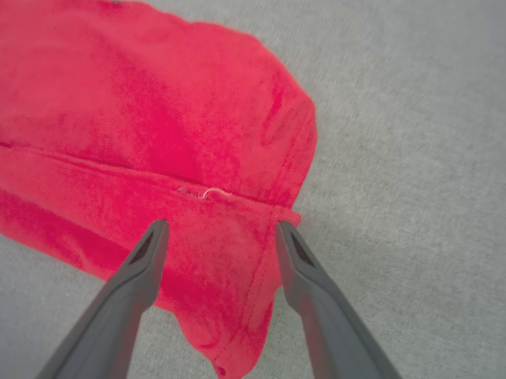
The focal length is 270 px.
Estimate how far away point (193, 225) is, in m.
0.169
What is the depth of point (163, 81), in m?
0.198
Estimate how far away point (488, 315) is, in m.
0.154
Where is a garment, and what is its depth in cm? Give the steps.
Location: (138, 111)
Edges: (52, 256), (182, 20)
Size in the image = √((182 − 52)² + (256 − 20)²) = 269 px
Actual size ≈ 20.8 cm
Distance = focal length × actual size / size in the image = 270 × 20.8 / 269 = 20.9 cm
